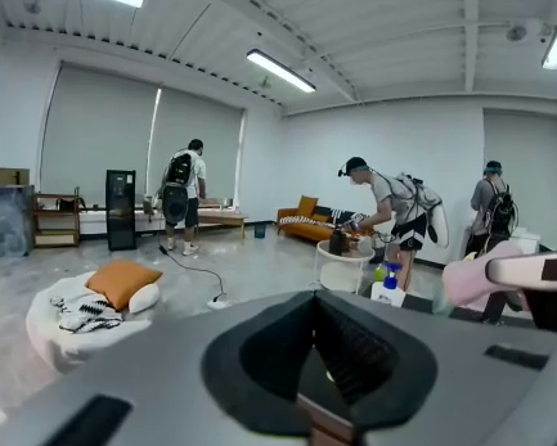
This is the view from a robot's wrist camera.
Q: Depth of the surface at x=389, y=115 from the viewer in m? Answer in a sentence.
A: The camera is separated from the surface at x=389, y=115 by 2.54m.
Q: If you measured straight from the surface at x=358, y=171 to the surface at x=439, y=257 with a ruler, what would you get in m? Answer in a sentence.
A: From the surface at x=358, y=171 to the surface at x=439, y=257 it is 2.09m.
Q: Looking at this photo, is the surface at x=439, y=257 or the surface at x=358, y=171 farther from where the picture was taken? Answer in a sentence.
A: As for the surface at x=439, y=257 and the surface at x=358, y=171, the farther away is the surface at x=439, y=257.
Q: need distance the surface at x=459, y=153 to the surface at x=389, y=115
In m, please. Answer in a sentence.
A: The actual distance between the surface at x=459, y=153 and the surface at x=389, y=115 is close to 1.30m.
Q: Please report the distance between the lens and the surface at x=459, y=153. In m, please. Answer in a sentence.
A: Relative to the camera, the surface at x=459, y=153 sits at a depth of 1.90m.
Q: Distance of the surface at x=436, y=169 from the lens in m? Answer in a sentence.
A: The estimated depth of the surface at x=436, y=169 from the camera is 2.17m.
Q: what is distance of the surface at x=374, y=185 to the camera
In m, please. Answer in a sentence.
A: Looking through the camera, the surface at x=374, y=185 is about 1.43m away.
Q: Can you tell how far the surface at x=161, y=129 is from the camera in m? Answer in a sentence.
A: The camera sees the surface at x=161, y=129 at a depth of 2.76m.
